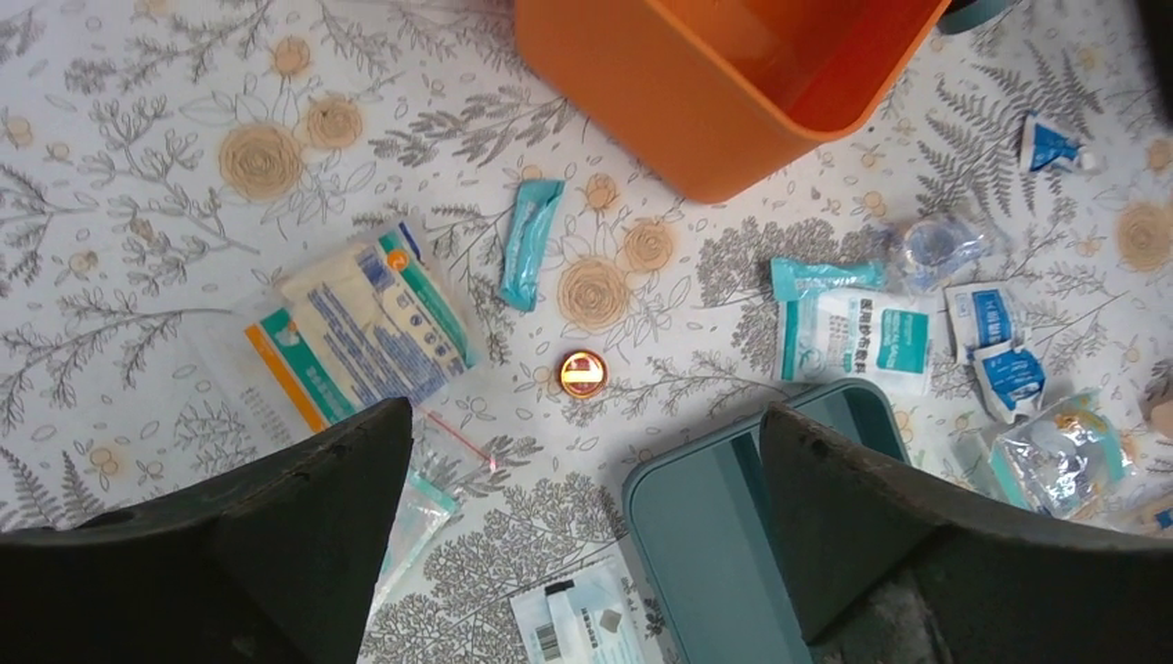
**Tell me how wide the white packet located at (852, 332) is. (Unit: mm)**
It's about 51 millimetres across.

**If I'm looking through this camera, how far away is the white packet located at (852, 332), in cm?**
About 34.6 centimetres.

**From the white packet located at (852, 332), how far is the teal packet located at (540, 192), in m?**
Looks like 0.197 metres.

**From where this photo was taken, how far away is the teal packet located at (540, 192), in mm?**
Maybe 315 millimetres.

